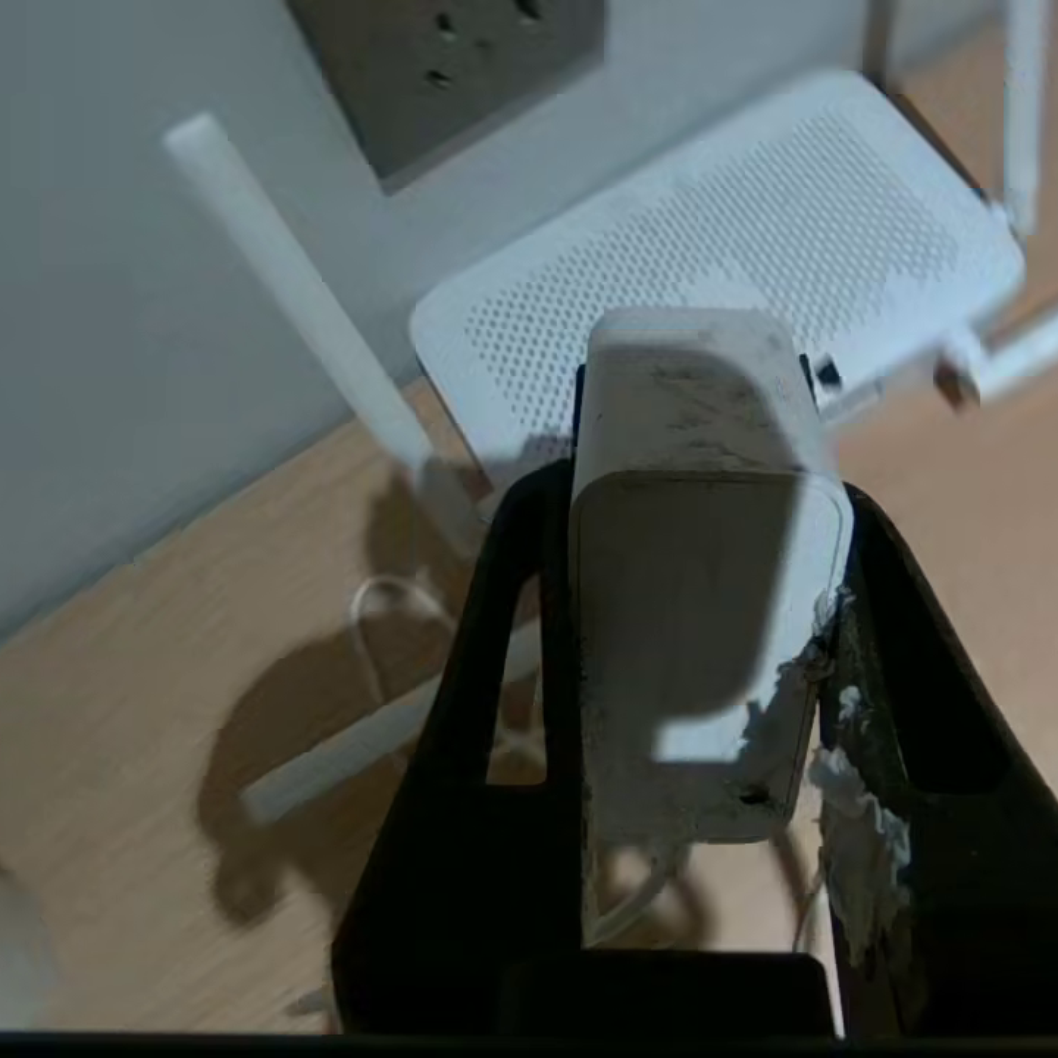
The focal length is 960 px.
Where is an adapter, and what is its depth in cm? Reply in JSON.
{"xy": [700, 559], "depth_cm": 10.1}
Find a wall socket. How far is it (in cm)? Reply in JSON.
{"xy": [450, 60], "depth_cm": 26.4}
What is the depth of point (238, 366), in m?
0.322
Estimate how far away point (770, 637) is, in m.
0.107
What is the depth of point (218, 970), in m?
0.325
